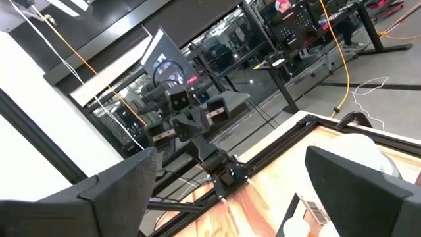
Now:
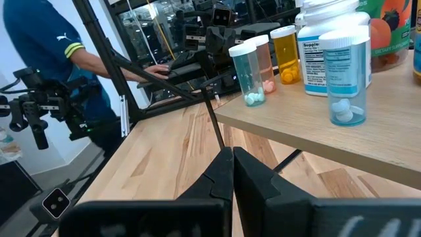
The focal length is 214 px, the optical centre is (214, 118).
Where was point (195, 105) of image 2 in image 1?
[204, 215]
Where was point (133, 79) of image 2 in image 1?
hidden
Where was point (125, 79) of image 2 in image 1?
hidden
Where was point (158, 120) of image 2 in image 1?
out of view
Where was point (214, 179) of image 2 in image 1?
on the gripper
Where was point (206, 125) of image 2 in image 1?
out of view
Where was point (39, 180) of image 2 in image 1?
out of view
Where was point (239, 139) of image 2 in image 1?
out of view
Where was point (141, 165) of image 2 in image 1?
out of view
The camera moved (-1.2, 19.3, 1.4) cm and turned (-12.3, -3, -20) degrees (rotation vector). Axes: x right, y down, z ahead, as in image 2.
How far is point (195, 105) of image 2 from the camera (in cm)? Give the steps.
Same point in image 1: (204, 215)
Lens distortion: small
Without the rotation = (204, 215) rotated by (12.3, 3, 20) degrees = (193, 158)
Disparity in y = 158 - 105 = 53 px
Pixels from centre = 158 - 118 = 40 px
Depth = (focal length · move down - pixels from centre · move ahead) / disparity = (214 · 19.3 - 40 · 1.4) / 53 = (4130.2 - 56) / 53 = 4074.2 / 53 = 76.9 cm
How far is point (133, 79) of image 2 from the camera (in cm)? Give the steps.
Same point in image 1: hidden, so can't triangulate
Depth by eye ≈ 78.9 cm
